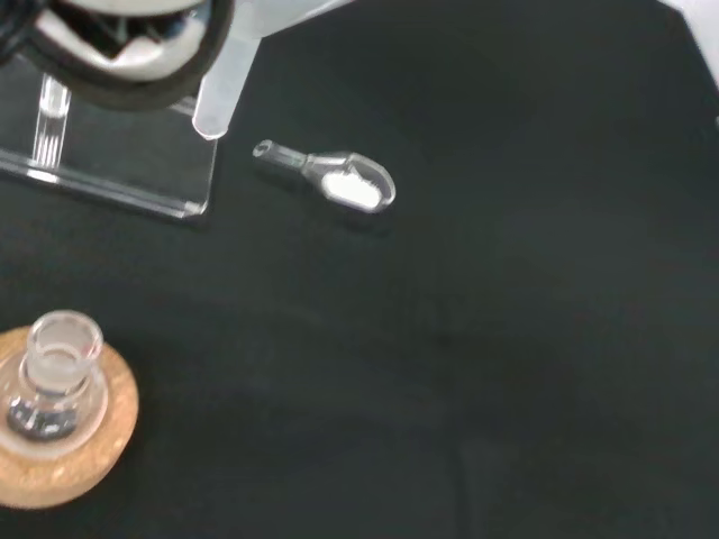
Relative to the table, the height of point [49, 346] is 86 mm.
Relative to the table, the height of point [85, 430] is 32 mm.
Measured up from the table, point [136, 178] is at 0 mm.
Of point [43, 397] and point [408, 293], point [43, 397] is higher.
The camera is 349 mm above the table.
